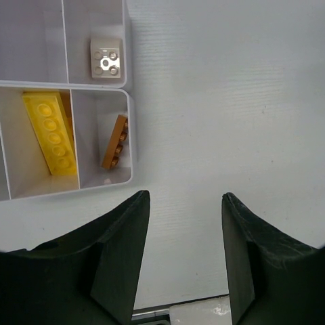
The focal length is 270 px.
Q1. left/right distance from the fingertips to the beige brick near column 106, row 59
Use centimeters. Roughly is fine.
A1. Should be 9 cm left.

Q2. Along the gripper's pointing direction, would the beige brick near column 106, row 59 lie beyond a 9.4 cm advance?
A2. yes

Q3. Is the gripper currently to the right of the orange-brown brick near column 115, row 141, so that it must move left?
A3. yes

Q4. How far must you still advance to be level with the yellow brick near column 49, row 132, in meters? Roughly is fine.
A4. 0.11 m ahead.

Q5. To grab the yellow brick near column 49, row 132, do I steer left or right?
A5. Left, that's it.

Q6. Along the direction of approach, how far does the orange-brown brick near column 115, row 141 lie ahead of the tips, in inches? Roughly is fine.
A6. 5 in along the approach axis.

